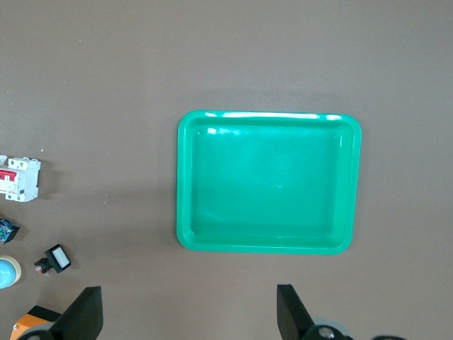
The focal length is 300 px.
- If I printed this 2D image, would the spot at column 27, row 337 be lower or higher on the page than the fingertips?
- lower
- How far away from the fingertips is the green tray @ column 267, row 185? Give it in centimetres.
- 43 cm
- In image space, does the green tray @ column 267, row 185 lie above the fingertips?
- yes
